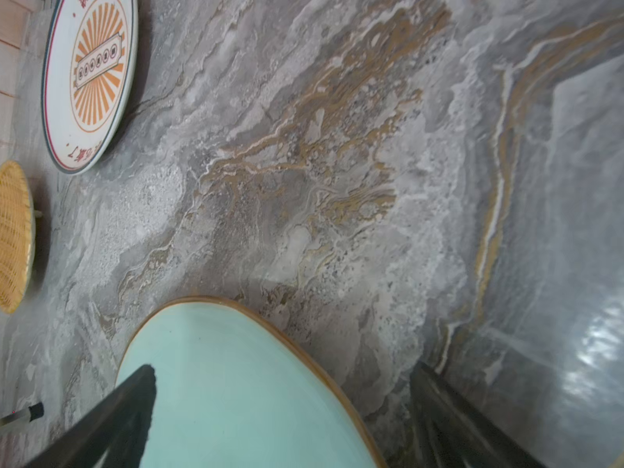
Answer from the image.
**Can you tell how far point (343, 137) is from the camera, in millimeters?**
120mm

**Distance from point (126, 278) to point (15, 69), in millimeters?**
436mm

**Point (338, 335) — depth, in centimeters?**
12.1cm

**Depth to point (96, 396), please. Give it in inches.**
8.8in

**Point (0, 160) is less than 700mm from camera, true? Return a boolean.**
True

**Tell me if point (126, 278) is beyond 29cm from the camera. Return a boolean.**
False

